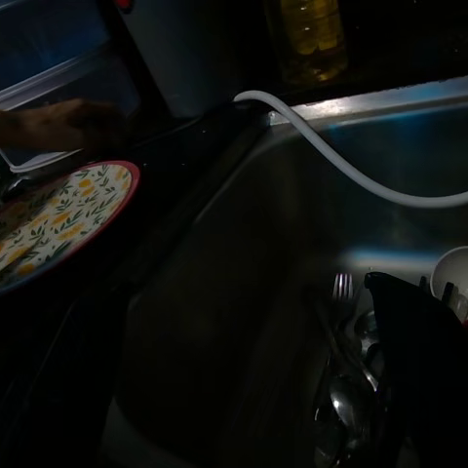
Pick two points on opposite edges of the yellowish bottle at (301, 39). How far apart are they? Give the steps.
Physical size ~ 7.5 cm
Edges: (274, 44), (342, 34)
Apparent size = sqrt((342 - 274)**2 + (44 - 34)**2) = 69 px
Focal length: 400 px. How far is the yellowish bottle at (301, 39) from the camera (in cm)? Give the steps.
Distance = focal length * physical size / apparent size = 400 * 7.5 / 69 = 43.5 cm
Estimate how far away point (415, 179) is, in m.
0.39
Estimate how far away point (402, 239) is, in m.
0.43
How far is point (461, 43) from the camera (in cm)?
36.4
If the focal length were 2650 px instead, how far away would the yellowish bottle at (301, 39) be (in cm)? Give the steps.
Distance = focal length * physical size / apparent size = 2650 * 7.5 / 69 = 288.0 cm
